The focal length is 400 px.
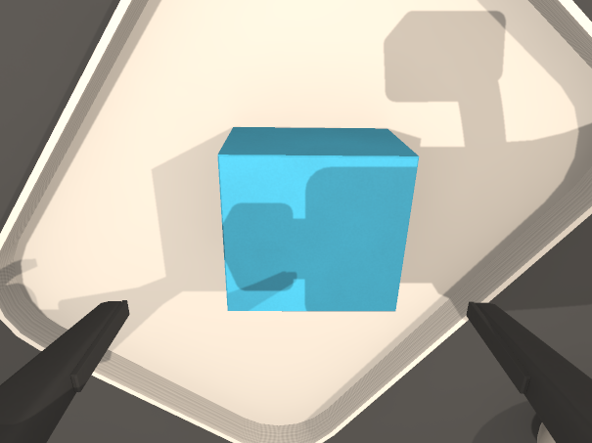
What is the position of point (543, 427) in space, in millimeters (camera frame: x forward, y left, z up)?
(241, -148, -124)

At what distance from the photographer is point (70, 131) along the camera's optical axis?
0.534 ft

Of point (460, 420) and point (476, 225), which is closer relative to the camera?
point (476, 225)

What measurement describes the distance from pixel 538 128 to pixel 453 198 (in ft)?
0.150

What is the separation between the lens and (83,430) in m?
0.254

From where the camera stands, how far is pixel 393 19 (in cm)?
15.6

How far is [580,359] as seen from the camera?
0.782 feet

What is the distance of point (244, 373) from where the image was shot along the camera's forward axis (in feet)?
0.762

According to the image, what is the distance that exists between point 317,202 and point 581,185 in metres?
0.132

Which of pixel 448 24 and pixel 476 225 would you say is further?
pixel 476 225

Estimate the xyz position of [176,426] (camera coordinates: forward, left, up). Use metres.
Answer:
(0.254, 0.077, -0.132)

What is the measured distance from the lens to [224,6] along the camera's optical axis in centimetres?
15.2

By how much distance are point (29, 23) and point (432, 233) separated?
197 millimetres

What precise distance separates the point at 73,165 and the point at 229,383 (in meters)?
0.148

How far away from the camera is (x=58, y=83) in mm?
165

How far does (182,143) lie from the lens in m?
0.174
